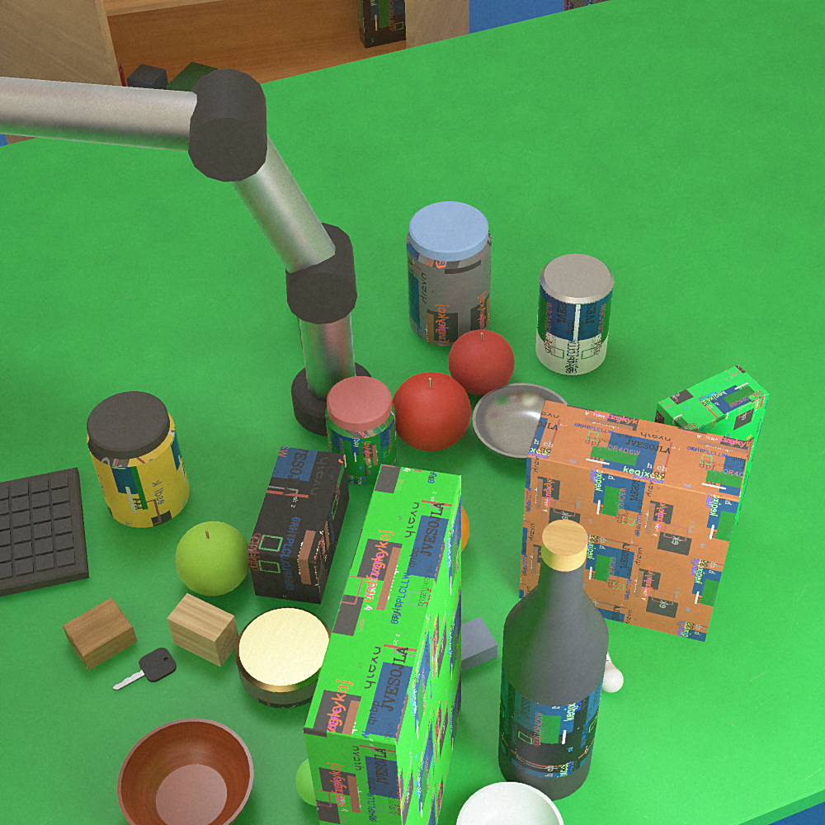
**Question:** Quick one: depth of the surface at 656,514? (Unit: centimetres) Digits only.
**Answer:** 106.0

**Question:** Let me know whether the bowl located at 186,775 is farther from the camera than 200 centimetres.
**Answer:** no

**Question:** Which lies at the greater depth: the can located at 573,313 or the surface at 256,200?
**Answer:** can located at 573,313

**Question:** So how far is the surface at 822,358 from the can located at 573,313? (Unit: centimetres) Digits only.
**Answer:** 28.4

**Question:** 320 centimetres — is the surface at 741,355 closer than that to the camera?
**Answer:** yes

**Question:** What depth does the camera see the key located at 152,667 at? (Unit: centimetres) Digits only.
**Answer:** 116.0

